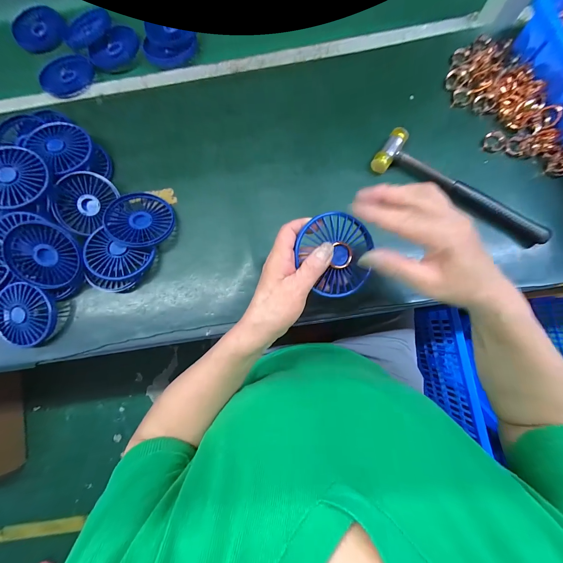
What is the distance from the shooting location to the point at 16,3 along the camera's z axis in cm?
49.8

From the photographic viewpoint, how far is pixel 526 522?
156 mm

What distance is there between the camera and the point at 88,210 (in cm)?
36.0

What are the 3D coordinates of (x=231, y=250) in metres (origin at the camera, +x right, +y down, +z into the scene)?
(-0.071, -0.044, 0.355)

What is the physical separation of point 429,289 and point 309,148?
26.4cm

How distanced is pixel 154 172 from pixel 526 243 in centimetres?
53.8

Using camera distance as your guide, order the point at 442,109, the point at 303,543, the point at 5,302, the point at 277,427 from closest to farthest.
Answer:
the point at 303,543 → the point at 277,427 → the point at 5,302 → the point at 442,109

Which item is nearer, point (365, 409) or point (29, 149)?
point (365, 409)

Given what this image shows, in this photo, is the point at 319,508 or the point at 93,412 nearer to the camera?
the point at 319,508

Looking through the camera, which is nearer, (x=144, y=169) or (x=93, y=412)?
(x=144, y=169)

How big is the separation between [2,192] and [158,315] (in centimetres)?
25.3

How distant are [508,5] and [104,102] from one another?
1.989ft

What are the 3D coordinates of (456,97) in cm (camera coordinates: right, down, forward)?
(25.5, -26.9, 36.5)

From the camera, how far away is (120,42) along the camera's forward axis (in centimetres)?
41.6

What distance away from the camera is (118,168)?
0.38m

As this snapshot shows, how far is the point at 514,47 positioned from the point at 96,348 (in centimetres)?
73.5

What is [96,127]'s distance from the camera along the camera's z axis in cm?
38.6

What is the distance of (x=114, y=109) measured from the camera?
39.2cm

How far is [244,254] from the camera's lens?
0.35 m

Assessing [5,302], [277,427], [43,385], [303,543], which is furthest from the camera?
[43,385]

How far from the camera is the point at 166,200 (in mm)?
368

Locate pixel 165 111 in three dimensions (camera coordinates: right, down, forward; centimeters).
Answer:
(-18.4, -26.9, 39.5)

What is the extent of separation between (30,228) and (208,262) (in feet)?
0.76
